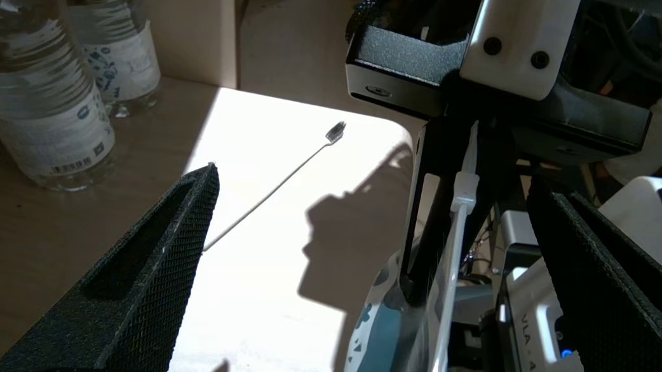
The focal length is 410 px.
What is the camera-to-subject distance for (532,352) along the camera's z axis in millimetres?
419

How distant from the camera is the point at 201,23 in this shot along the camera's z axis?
1.212 feet

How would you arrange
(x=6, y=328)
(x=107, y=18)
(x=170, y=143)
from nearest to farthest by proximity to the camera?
(x=6, y=328) → (x=107, y=18) → (x=170, y=143)

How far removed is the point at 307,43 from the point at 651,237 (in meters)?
1.657

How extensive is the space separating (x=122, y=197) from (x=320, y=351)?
19.7 centimetres

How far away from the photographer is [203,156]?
14.61 inches

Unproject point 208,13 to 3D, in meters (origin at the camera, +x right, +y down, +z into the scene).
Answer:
(-0.105, -0.150, 0.361)

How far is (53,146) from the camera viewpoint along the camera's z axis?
289 millimetres

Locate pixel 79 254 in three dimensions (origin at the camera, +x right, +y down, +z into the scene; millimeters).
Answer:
(-180, 49, 297)

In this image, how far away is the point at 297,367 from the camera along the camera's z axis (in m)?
0.270

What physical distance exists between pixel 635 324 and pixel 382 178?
32.0cm

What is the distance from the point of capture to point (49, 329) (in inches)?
2.57

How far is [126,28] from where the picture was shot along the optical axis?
326mm

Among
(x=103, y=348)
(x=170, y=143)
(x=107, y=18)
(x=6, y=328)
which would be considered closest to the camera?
(x=103, y=348)

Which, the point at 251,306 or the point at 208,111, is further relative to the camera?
the point at 208,111

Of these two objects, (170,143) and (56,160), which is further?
(170,143)

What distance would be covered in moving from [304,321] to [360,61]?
0.195m

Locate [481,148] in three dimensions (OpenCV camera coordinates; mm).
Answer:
(56, -14, 153)

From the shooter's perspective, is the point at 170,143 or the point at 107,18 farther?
the point at 170,143

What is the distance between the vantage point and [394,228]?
35.6 centimetres

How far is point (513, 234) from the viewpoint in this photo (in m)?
0.527

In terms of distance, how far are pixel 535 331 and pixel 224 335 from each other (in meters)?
0.327

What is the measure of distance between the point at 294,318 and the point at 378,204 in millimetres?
130
